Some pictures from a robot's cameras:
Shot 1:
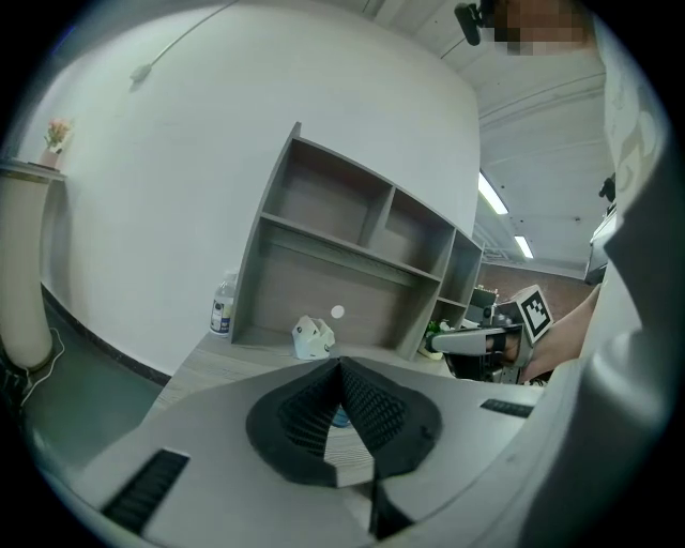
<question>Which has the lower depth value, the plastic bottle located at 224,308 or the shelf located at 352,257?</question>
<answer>The plastic bottle is closest.</answer>
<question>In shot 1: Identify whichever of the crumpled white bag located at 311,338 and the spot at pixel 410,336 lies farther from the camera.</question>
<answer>That would be the spot at pixel 410,336.</answer>
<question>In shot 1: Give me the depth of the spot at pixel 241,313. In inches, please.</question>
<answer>Maybe 15.7 inches.</answer>
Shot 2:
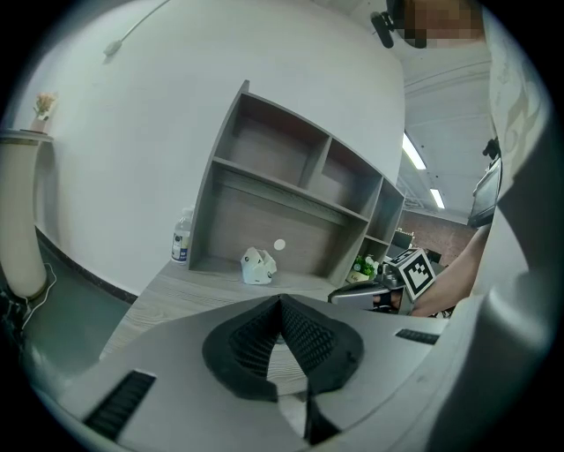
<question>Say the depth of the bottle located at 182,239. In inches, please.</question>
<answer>I'd say 13.5 inches.</answer>
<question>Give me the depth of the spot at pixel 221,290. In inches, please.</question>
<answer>13.4 inches from the camera.</answer>
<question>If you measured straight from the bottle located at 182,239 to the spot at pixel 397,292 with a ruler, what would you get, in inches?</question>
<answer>Estimated: 20.7 inches.</answer>
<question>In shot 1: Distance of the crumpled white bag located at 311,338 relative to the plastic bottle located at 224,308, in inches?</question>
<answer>Around 9.6 inches.</answer>
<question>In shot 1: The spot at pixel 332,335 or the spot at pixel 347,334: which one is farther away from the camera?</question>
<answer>The spot at pixel 347,334, by depth.</answer>
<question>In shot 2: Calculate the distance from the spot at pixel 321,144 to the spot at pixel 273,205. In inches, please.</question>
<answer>roughly 11.4 inches</answer>
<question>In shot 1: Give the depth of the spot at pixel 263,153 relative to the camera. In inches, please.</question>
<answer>About 16.7 inches.</answer>
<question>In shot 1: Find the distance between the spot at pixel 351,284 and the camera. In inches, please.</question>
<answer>The depth is 23.1 inches.</answer>
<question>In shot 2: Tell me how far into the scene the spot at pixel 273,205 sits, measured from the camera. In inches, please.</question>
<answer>Depth: 20.5 inches.</answer>
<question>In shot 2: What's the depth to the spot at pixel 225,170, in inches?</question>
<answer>16.9 inches.</answer>
